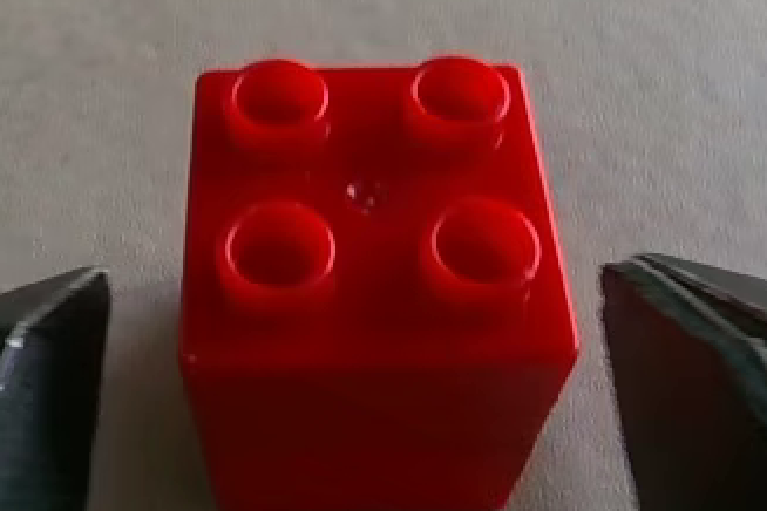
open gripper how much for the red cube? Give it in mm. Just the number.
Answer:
34
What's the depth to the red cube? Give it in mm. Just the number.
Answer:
80
